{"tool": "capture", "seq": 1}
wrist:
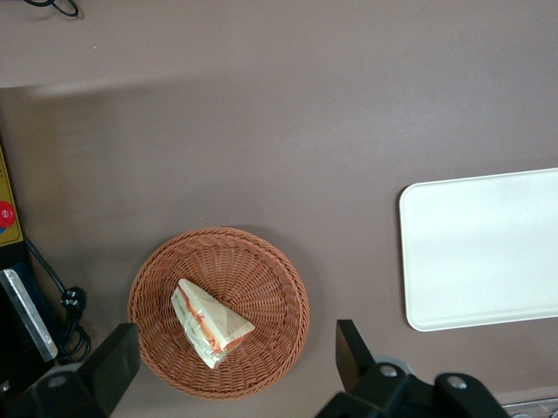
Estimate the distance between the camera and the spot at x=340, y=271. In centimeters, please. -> 59.4 centimeters
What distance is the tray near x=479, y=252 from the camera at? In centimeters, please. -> 59.0 centimeters
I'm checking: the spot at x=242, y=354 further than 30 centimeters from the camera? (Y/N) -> Y
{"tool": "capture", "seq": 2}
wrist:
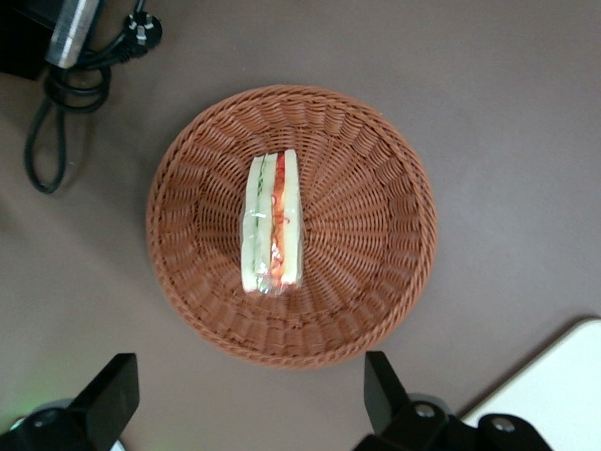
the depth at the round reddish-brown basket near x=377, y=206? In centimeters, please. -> 42.2 centimeters
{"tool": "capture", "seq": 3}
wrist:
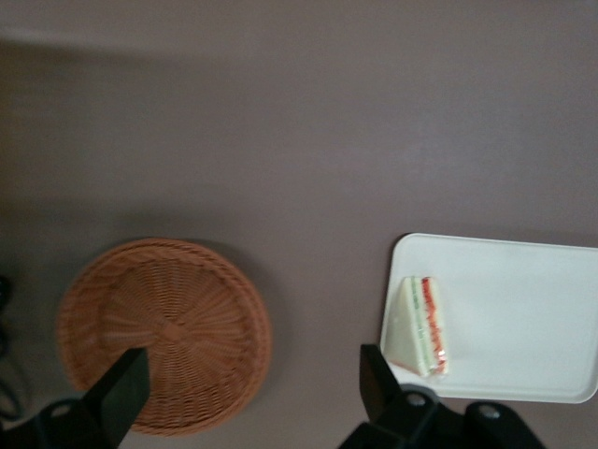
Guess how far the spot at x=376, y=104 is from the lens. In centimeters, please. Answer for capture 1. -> 56.0 centimeters
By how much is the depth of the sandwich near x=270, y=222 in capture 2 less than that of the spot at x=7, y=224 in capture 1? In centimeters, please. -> 17.5 centimeters
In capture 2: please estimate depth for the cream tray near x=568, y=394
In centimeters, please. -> 46.6 centimeters
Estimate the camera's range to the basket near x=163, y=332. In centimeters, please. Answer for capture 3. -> 54.0 centimeters
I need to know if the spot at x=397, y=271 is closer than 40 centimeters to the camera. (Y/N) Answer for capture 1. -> N
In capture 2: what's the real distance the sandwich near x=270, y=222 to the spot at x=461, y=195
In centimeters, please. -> 22.2 centimeters
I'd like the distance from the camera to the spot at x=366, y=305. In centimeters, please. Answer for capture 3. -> 56.5 centimeters
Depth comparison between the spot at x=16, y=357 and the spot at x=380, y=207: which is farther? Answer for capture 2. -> The spot at x=16, y=357
